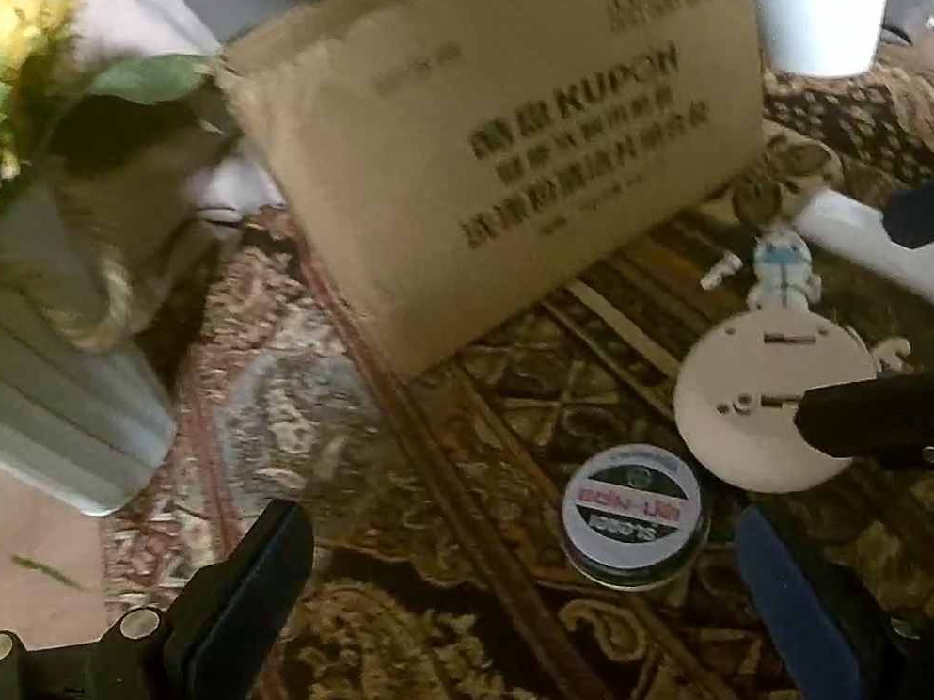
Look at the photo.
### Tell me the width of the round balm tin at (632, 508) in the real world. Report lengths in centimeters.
4.5 cm

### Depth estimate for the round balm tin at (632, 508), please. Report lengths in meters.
0.172 m

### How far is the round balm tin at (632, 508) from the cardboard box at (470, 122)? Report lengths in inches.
5.6 in

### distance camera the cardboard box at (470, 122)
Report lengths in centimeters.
19.4 cm

